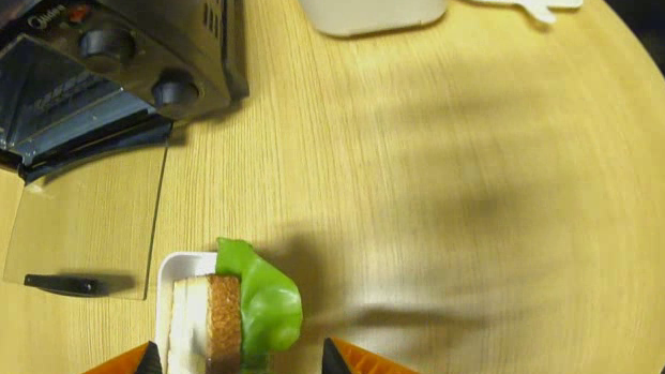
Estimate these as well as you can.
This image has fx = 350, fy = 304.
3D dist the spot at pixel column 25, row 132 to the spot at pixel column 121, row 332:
32.1 cm
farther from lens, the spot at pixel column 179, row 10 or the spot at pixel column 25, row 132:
The spot at pixel column 25, row 132
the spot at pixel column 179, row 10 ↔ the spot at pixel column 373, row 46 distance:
15.5 cm
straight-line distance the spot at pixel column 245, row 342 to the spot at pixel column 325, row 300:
10.6 cm
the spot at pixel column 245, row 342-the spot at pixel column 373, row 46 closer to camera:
The spot at pixel column 245, row 342
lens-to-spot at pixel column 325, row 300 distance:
22.6 cm
